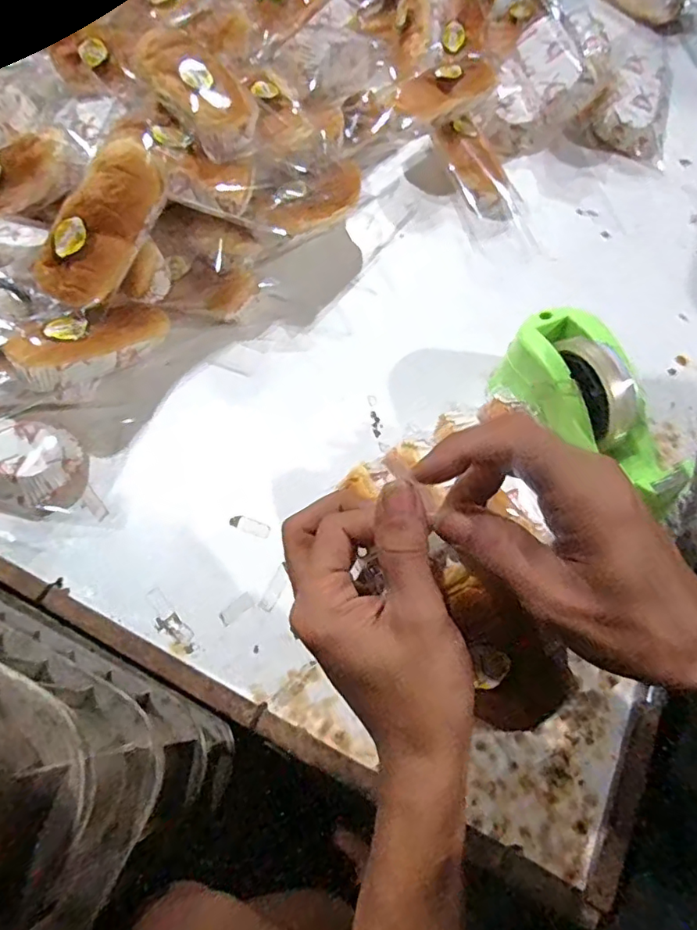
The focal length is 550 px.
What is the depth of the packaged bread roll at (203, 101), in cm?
52.6
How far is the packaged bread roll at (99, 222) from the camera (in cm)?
49.1
